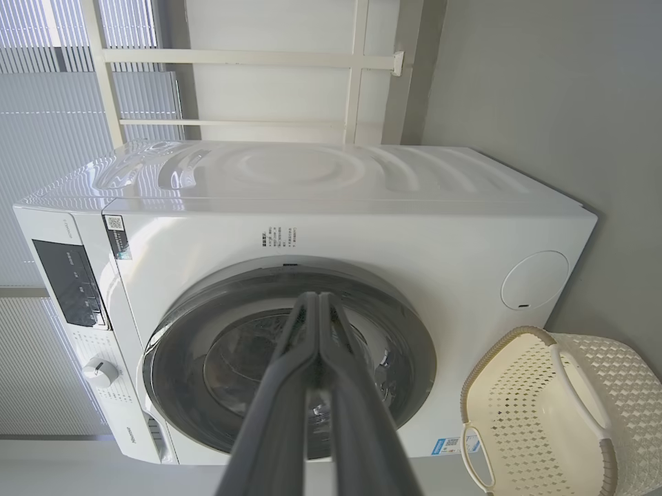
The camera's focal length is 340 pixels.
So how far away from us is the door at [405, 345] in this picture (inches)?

Approximately 20.9 in

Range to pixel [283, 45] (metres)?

Approximately 1.060 m

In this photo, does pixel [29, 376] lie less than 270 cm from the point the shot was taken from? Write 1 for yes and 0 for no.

1

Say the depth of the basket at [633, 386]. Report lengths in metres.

Approximately 0.362 m

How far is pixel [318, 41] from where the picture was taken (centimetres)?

Approximately 106.8 cm

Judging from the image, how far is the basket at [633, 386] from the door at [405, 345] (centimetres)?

Approximately 26.4 cm

